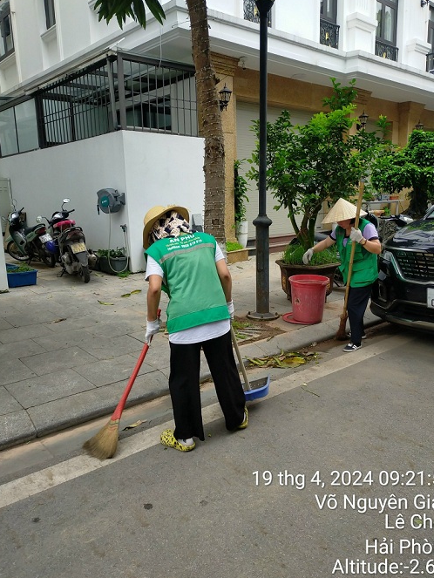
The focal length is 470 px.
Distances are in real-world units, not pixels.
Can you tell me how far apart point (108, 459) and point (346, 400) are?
1.90 meters

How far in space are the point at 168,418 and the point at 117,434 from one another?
1.87 ft

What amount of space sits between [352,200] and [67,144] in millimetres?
6239

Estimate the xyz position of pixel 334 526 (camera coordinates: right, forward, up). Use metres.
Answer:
(0.59, 2.35, -1.20)

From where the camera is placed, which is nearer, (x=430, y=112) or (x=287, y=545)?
(x=287, y=545)

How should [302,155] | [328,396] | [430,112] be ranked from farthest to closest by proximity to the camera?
1. [430,112]
2. [302,155]
3. [328,396]

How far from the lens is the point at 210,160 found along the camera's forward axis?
201 inches

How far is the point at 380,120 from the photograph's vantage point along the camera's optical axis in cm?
654

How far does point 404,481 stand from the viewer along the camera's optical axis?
2674 millimetres

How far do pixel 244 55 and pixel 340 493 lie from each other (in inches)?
380

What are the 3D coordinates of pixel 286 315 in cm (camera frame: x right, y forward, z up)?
(88, 590, -33)

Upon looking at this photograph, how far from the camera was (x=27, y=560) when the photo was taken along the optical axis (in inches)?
86.9

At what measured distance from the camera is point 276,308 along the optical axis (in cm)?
641

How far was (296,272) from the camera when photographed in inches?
250

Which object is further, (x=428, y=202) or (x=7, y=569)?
(x=428, y=202)

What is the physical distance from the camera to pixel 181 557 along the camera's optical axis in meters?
2.16

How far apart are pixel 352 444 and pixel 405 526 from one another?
2.53 feet

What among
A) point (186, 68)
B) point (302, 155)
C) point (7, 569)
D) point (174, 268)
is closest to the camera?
point (7, 569)

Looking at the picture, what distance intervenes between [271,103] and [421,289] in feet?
28.4

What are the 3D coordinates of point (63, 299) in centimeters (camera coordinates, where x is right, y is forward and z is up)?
(-227, 694, -15)

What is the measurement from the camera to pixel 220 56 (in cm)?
997

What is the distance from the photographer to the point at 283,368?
4.58 m

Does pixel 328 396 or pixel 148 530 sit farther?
pixel 328 396
